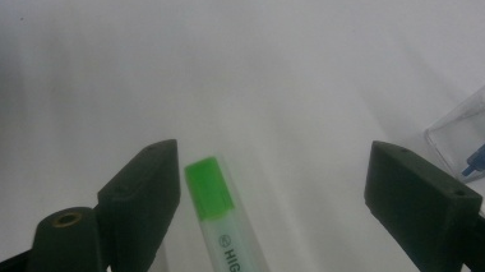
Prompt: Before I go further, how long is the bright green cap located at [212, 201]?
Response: 3.9 cm.

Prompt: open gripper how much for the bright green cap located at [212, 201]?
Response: My estimate is 2.3 cm.

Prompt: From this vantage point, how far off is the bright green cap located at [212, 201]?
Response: Looks like 18.2 cm.

